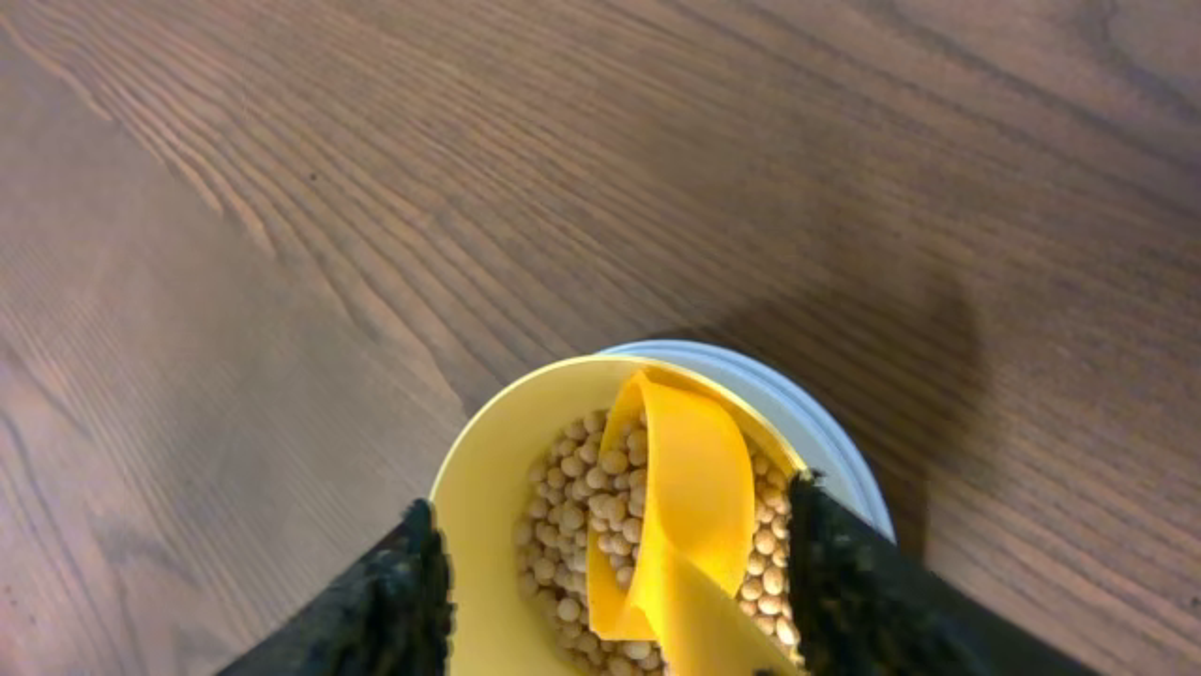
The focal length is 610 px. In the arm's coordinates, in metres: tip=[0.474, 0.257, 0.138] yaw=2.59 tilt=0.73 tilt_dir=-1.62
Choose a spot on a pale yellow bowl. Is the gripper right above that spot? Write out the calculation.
Pale yellow bowl: at (481, 485)
Spot straight below the gripper: (681, 526)
Gap right in the picture ≈ -0.067 m
Gap up in the picture ≈ 0.007 m
Picture right, in the arm's axes = (cos(yaw), sin(yaw)) = (cos(2.59), sin(2.59)) = (-0.852, 0.524)
Picture up, in the arm's axes = (-sin(yaw), cos(yaw)) = (-0.524, -0.852)
Move = gap right × picture right + gap up × picture up = -0.067 × (-0.852, 0.524) + 0.007 × (-0.524, -0.852) = (0.053, -0.041) m
Goal = tip + move = (0.474, 0.257) + (0.053, -0.041) = (0.527, 0.216) m
Length of the move = √(0.053² + (-0.041)²) = 0.067 m
Lined up (within 0.02 m)? 0.067 ≥ 0.02, so no
